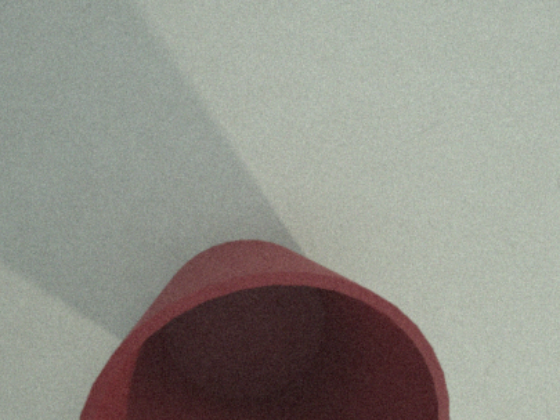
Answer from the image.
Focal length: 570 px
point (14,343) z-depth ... 0.193 m
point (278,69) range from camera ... 0.186 m
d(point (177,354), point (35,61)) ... 0.102 m
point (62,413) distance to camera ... 0.200 m
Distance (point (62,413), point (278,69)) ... 0.139 m
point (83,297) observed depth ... 0.193 m
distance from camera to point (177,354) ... 0.198 m
